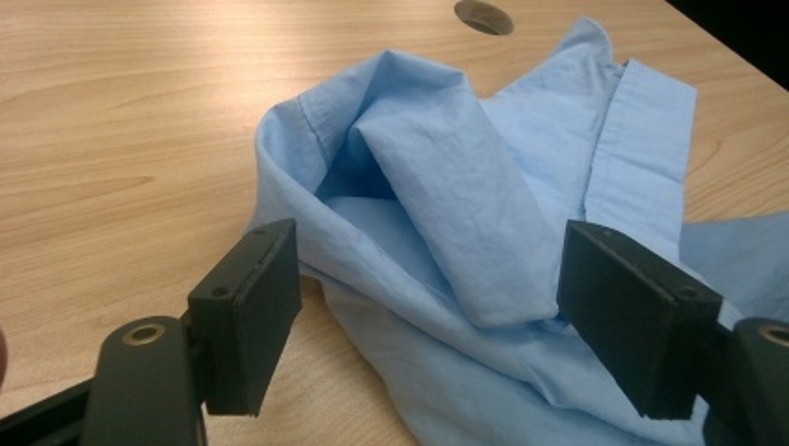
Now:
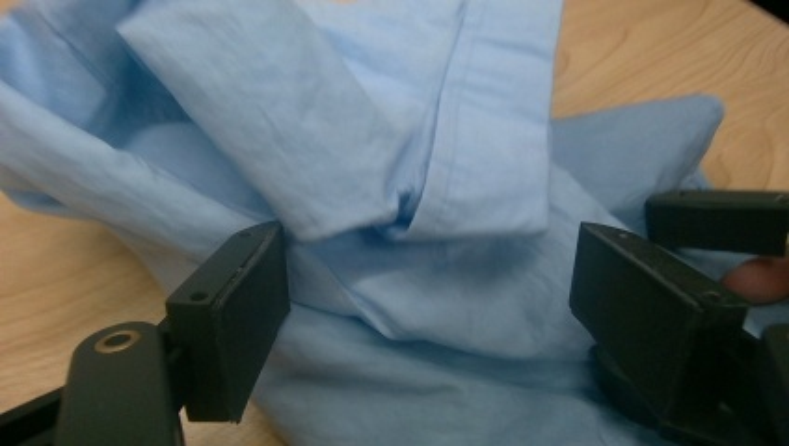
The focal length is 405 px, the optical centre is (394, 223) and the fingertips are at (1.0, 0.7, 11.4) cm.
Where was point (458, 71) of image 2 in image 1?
[598, 183]
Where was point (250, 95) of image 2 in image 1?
[462, 200]
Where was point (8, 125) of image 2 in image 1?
[282, 200]
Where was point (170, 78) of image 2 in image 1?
[395, 173]
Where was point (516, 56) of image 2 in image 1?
[648, 175]
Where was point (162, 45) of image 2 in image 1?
[396, 148]
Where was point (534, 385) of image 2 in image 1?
out of view
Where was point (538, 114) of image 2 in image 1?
[670, 231]
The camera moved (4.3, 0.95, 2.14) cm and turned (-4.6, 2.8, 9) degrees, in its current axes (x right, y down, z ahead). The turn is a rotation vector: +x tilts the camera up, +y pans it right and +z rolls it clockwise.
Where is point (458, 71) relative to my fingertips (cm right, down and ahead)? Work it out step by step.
Match in image 1: (598, 183)
Lens distortion: small
Corrected for the turn = (598, 183) rotated by (4.6, -2.8, -9) degrees = (565, 121)
Shift in x = 565 - 458 = 107 px
Pixels from centre = 565 - 394 = 171 px
Depth = (focal length · move right - pixels from centre · move ahead) / shift = (405 · 4.3 - 171 · 2.14) / 107 = (1741.5 - 365.94) / 107 = 1375.56 / 107 = 12.9 cm
Right of the camera = (x - centre x) · depth / focal length = (458 - 394) · 12.9 / 405 = 2.0 cm
Down from the camera = (y - centre y) · depth / focal length = (71 - 223) · 12.9 / 405 = -4.8 cm
From the fingertips = (right, down, depth) - fingertips = (2.0, -4.8, 12.9) - (1.0, 0.7, 11.4) = (1.0, -5.5, 1.5) cm
Is that point where the fingertips would close? no
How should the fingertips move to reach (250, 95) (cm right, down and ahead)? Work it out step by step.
Match in image 1: (462, 200)
Lens distortion: small
Corrected for the turn = (462, 200) rotated by (4.6, -2.8, -9) degrees = (435, 159)
Shift in x = 435 - 250 = 185 px
Pixels from centre = 435 - 394 = 41 px
Depth = (focal length · move right - pixels from centre · move ahead) / shift = (405 · 4.3 - 41 · 2.14) / 185 = (1741.5 - 87.74) / 185 = 1653.76 / 185 = 8.9 cm
Right of the camera = (x - centre x) · depth / focal length = (250 - 394) · 8.9 / 405 = -3.2 cm
Down from the camera = (y - centre y) · depth / focal length = (95 - 223) · 8.9 / 405 = -2.8 cm
From the fingertips = (right, down, depth) - fingertips = (-3.2, -2.8, 8.9) - (1.0, 0.7, 11.4) = (-4.2, -3.5, -2.5) cm
Is that point where the fingertips would close? no
